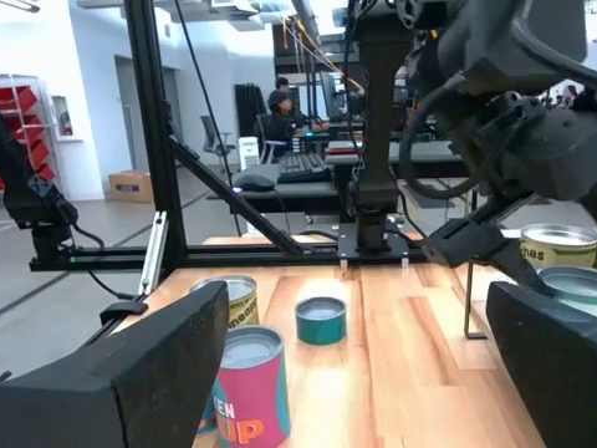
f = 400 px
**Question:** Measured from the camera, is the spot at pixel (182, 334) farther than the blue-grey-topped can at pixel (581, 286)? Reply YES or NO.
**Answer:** NO

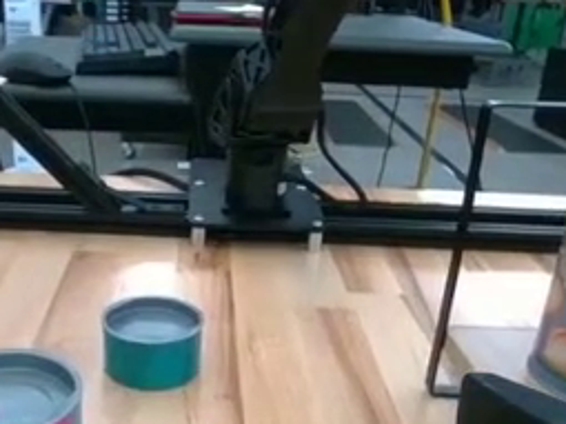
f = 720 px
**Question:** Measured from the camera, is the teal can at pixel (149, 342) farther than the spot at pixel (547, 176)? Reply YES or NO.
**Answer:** NO

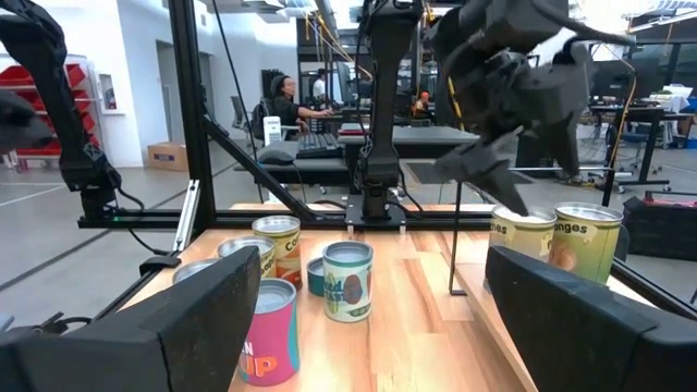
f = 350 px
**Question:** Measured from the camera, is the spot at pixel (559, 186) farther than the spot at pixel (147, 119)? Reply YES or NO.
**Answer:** NO

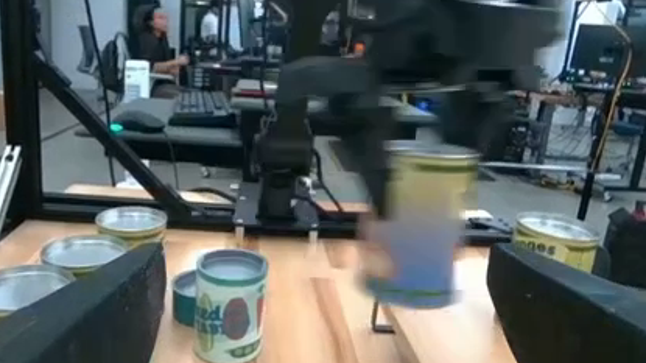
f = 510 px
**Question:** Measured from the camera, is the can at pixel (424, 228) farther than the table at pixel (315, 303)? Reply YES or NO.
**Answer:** NO

